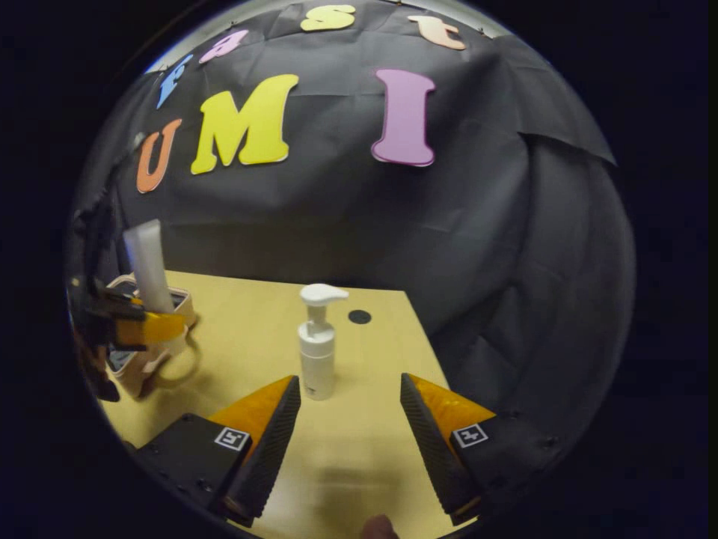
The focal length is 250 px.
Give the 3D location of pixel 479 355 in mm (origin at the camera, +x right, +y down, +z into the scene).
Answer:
(509, 388, 880)

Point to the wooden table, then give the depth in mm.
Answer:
(244, 352), 415 mm

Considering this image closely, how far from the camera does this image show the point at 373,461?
22.5cm

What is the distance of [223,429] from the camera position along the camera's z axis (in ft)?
0.200

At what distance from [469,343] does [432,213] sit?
628mm

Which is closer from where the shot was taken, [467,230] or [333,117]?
[333,117]

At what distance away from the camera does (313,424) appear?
0.924 ft

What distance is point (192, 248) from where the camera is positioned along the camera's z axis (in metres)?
0.701

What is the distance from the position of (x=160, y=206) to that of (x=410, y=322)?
0.902 m

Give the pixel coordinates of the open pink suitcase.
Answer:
(151, 360)

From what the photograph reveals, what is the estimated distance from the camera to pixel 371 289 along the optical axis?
73.1 cm

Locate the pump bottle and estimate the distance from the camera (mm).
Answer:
(318, 345), 271 mm

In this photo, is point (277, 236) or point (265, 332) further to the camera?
point (277, 236)

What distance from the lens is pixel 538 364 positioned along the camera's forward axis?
619 mm

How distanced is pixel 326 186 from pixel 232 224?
0.317 meters

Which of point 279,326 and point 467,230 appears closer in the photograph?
point 279,326

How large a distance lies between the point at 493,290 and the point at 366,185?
24.01 inches

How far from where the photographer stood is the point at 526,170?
2.121 ft

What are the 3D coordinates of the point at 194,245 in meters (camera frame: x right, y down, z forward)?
(-0.551, -0.106, 0.698)

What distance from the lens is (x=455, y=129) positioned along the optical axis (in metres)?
0.588
